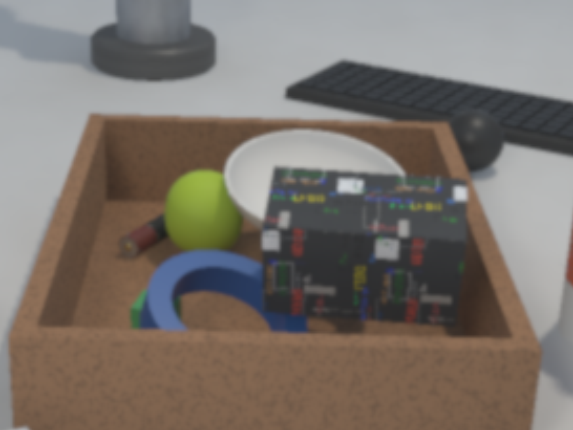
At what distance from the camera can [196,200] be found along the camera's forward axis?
97.4cm

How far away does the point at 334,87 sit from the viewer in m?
1.387

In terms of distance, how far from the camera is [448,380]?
0.741 meters

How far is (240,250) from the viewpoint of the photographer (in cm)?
102.3

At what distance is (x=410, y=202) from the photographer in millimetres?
809

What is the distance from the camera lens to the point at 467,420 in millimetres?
752

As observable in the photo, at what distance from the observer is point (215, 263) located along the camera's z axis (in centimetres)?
86.4
